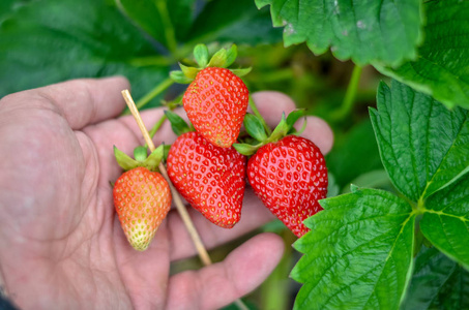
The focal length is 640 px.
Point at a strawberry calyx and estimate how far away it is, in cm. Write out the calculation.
Position in the image: (208, 62)
Edges: (170, 72), (237, 55)
Apparent span = √((237 - 170)² + (72 - 55)²) = 69 px
Physical span ≈ 2.9 cm
Distance = focal length · physical span / apparent span = 640 · 2.9 / 69 = 26.9 cm
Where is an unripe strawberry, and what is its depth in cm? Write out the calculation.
Position in the image: (141, 205)
Edges: (140, 250), (142, 167)
Apparent span = √((142 - 140)² + (250 - 167)²) = 83 px
Physical span ≈ 3.5 cm
Distance = focal length · physical span / apparent span = 640 · 3.5 / 83 = 27.0 cm
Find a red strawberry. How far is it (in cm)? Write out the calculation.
Position in the image: (289, 180)
Edges: (279, 141), (303, 234)
Apparent span = √((303 - 279)² + (234 - 141)²) = 96 px
Physical span ≈ 4.0 cm
Distance = focal length · physical span / apparent span = 640 · 4.0 / 96 = 26.7 cm
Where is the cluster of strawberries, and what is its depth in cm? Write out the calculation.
Position in the image: (222, 158)
Edges: (116, 181), (311, 142)
Apparent span = √((311 - 116)² + (181 - 142)²) = 199 px
Physical span ≈ 8.3 cm
Distance = focal length · physical span / apparent span = 640 · 8.3 / 199 = 26.7 cm
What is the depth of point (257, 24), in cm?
33.4
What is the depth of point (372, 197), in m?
0.259
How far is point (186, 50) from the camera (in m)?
0.352
